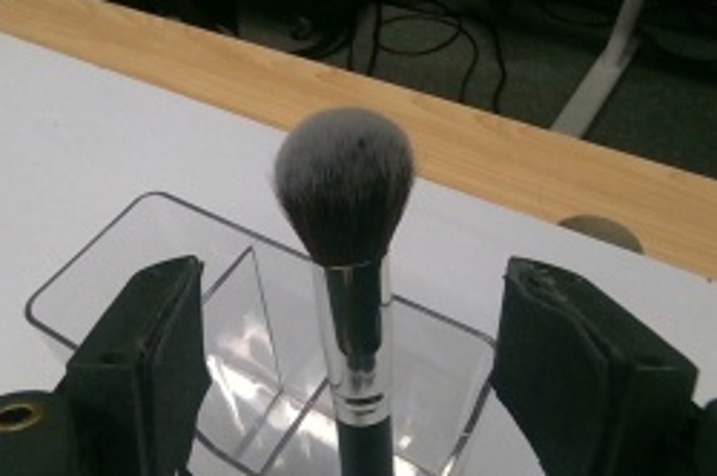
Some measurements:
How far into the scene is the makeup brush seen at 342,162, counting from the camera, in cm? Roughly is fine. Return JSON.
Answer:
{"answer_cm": 14}
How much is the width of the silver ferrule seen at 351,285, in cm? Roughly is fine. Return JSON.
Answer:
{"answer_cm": 2}
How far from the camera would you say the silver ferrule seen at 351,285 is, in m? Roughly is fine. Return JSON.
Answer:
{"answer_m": 0.16}
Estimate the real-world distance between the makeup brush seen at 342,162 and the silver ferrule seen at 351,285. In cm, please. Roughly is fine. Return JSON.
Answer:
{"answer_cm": 3}
